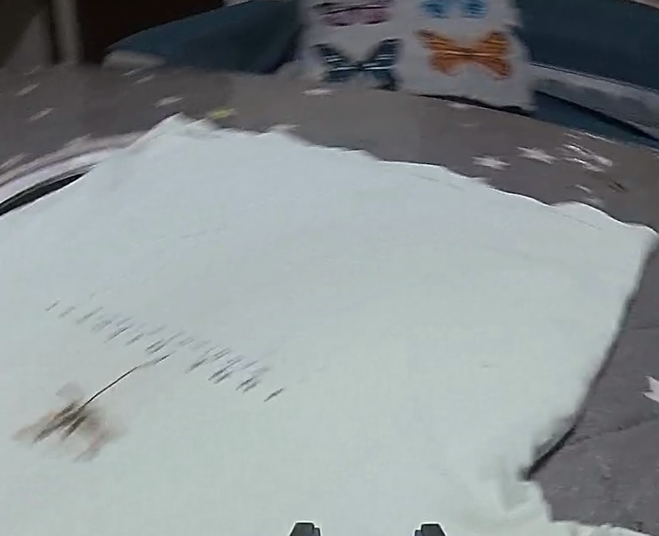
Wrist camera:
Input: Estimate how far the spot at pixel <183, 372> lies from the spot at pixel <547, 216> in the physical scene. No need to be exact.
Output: Roughly 24cm
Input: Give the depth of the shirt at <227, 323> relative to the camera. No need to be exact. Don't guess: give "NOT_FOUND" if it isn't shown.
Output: Roughly 29cm
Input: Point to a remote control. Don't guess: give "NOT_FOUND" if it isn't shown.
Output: NOT_FOUND
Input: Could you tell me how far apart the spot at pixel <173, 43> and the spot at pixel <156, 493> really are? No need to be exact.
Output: Roughly 155cm
